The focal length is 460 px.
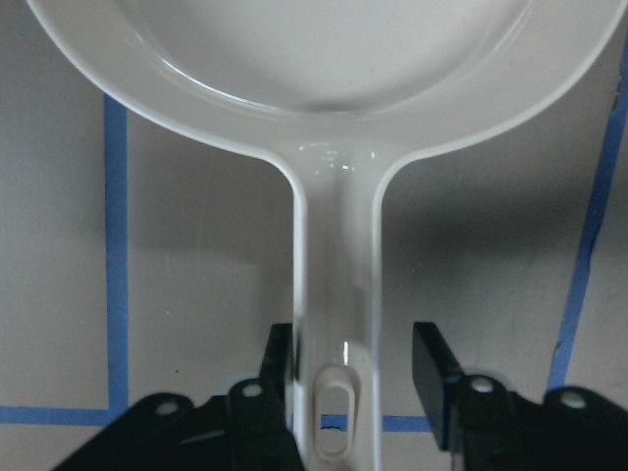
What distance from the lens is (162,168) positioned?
8.34 inches

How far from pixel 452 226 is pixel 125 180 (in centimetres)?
15.9

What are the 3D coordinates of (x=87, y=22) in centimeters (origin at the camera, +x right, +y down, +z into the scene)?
(-8.6, -7.8, 16.7)

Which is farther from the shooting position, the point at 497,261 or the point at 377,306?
the point at 497,261

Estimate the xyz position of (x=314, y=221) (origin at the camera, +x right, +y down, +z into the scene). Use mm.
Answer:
(-3, -5, 162)

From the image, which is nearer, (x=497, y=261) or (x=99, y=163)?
(x=99, y=163)

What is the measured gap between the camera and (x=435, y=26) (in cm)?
20.2

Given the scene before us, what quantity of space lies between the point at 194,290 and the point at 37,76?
0.118 m

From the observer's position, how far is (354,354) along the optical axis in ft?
0.516

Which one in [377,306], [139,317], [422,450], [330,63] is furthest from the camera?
[422,450]

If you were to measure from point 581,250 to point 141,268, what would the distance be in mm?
224

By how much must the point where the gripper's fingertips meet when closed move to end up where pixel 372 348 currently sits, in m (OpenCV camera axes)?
(0.006, 0.001, -0.002)

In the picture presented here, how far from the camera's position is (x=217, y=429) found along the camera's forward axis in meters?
0.103

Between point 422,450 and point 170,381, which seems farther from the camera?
point 422,450

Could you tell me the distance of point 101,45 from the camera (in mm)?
167

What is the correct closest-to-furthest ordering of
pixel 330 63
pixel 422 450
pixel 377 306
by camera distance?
1. pixel 377 306
2. pixel 330 63
3. pixel 422 450

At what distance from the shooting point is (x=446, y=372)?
0.119 meters

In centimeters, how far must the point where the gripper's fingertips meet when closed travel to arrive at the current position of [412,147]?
7.3

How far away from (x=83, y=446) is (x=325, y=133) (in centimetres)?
12.7

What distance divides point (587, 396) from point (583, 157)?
0.534 ft

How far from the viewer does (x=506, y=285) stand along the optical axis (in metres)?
0.241

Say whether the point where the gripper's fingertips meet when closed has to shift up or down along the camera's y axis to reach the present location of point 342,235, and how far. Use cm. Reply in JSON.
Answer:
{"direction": "up", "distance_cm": 3.8}

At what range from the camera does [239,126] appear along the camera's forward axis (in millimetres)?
179

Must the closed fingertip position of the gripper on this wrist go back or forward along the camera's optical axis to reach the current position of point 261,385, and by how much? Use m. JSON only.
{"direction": "back", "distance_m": 0.048}

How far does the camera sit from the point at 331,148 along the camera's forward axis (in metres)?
0.166

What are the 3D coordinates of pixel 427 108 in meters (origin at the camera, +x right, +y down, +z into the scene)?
(0.046, -0.055, 0.201)

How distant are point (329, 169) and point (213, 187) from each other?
0.243ft
